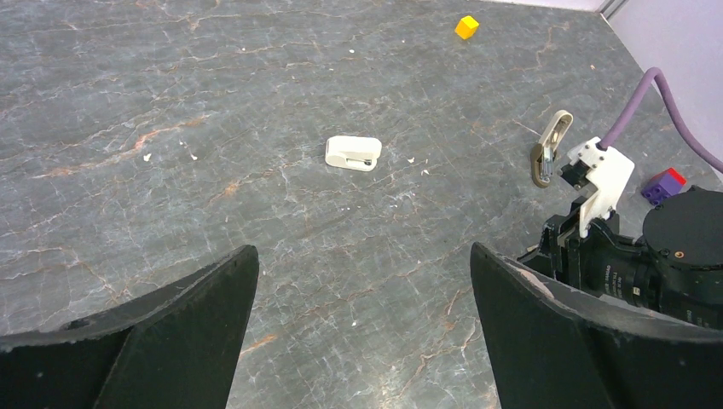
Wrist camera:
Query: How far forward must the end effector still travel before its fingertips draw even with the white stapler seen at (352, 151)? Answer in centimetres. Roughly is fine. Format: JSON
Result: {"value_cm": 25}
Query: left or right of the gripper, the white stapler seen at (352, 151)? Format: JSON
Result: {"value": "left"}
